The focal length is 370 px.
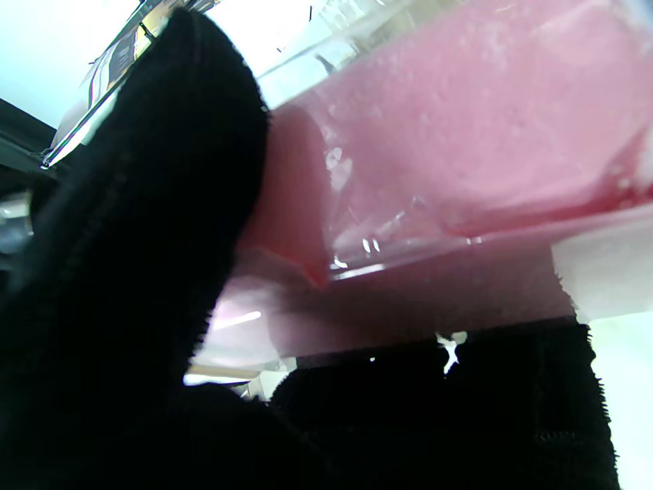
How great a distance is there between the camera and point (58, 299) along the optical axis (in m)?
0.054

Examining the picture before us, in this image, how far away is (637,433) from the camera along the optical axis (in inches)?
14.70

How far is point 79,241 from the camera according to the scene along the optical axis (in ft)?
0.181

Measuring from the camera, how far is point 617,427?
386 millimetres

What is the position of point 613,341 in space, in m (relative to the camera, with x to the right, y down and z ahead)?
(0.361, 0.121, 0.426)

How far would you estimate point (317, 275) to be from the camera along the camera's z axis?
8.8cm

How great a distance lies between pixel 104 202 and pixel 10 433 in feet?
0.103

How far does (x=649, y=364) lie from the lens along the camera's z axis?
1.289ft

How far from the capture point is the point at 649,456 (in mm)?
358

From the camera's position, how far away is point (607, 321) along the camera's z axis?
440 millimetres

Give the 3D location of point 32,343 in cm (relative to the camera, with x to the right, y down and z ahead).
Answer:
(-3.8, 1.3, 5.2)

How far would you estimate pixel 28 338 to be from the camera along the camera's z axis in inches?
2.07

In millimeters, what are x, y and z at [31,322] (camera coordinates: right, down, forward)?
(-38, 10, 53)
